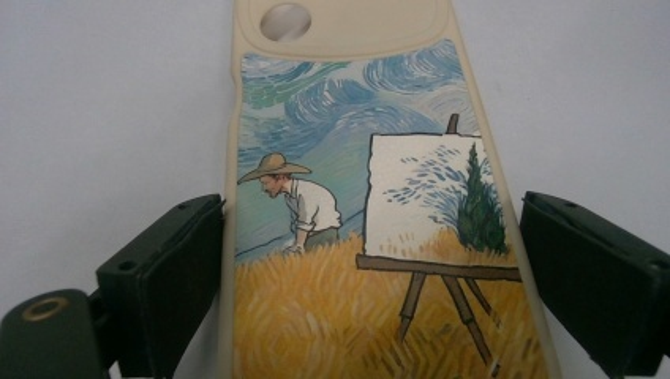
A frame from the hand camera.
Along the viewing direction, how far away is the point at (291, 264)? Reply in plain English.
The range from the camera to the point at (291, 264) is 3.1 inches.
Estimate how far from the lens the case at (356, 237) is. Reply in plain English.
The distance from the camera to the case at (356, 237) is 3.2 inches.
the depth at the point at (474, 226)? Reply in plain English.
The depth of the point at (474, 226) is 3.2 inches.
